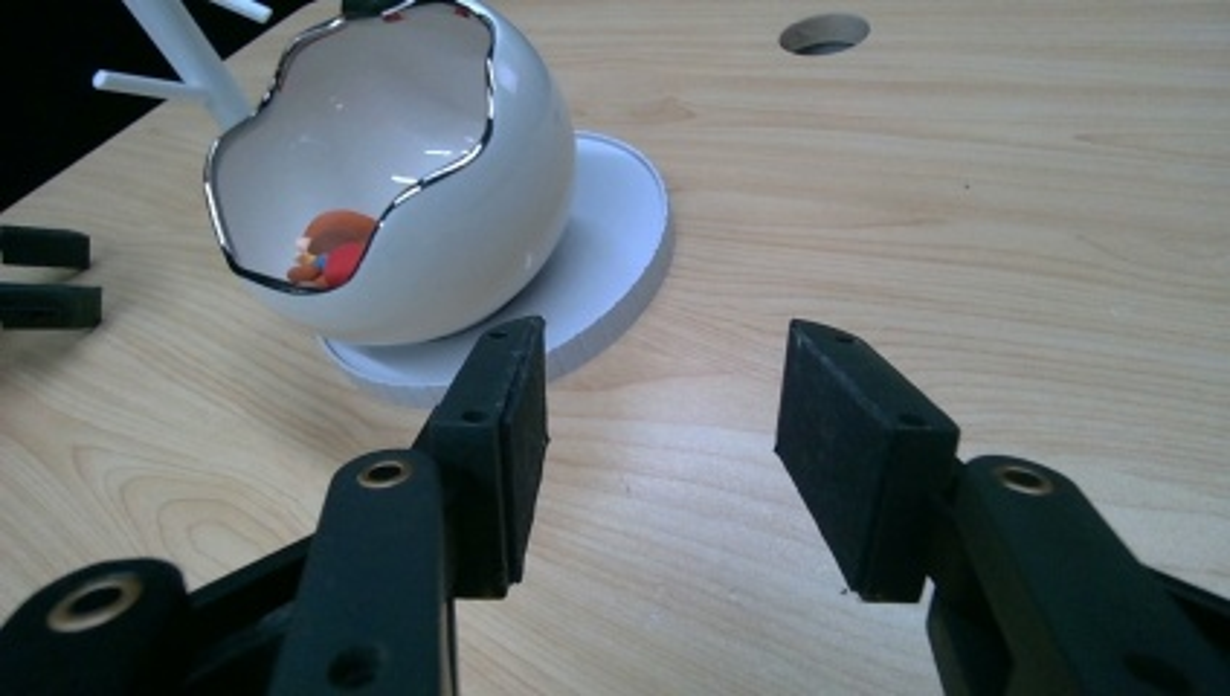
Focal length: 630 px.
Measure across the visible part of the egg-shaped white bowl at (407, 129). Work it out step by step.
Actual span ≈ 12.0 cm
Edges: (267, 305), (528, 44)
Span in the image = √((528 − 267)² + (305 − 44)²) = 369 px
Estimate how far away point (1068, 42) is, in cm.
30.2
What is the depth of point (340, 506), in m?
0.063
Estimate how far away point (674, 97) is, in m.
0.354
